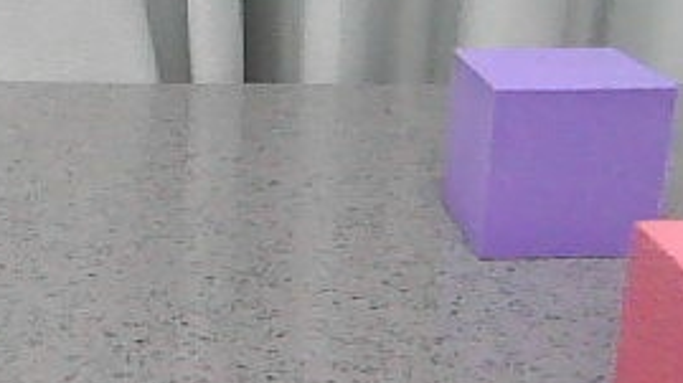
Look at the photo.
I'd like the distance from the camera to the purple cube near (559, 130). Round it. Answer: Roughly 41 cm
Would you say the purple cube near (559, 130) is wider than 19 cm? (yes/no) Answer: No
